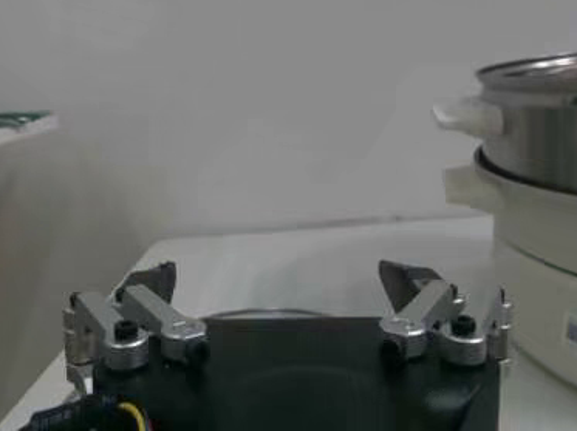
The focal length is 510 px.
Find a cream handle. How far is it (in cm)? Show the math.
Location: (469, 116)
Edges: (434, 106), (503, 123)
Size in pixels = √((503 - 434)² + (123 - 106)²) = 71 px
Real size ≈ 5.6 cm
Distance from the camera = focal length × real size / size in pixels = 510 × 5.6 / 71 = 40.2 cm
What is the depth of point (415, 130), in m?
0.70
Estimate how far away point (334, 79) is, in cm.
70.5
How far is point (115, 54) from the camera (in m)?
0.75
